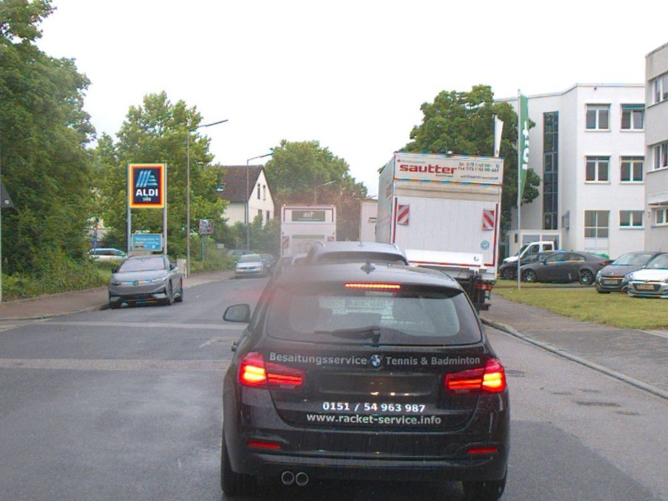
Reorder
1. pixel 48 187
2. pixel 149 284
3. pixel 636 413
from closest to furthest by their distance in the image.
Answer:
pixel 636 413 → pixel 149 284 → pixel 48 187

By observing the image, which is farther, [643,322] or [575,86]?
[575,86]

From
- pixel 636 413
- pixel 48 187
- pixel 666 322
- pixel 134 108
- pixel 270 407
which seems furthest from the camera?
pixel 134 108

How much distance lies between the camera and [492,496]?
5.91 meters

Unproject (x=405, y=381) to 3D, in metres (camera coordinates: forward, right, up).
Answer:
(6.05, 0.40, -0.70)

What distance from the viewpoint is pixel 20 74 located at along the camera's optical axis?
3111 cm

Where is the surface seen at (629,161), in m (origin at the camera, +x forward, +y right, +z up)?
(77.92, 21.20, 6.11)

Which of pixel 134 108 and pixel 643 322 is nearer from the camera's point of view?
pixel 643 322

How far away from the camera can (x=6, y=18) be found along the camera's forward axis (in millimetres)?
31627

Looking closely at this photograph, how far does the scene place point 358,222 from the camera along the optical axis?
49118 mm

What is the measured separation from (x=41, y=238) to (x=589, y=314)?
1846 centimetres

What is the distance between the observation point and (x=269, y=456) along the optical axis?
592 centimetres

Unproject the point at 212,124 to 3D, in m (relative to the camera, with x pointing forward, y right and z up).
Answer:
(63.44, -7.20, 7.09)

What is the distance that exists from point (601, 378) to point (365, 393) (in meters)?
8.90

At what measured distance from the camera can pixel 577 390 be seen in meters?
12.8

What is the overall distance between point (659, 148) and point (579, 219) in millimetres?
15777

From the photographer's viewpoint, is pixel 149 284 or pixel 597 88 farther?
pixel 597 88

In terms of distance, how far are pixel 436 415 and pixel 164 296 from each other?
26.7 m

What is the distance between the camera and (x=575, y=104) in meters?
77.9

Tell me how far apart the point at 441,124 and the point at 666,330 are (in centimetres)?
5934

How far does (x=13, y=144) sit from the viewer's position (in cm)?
3050

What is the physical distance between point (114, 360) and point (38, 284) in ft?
65.4

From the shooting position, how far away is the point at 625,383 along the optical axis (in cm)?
1381
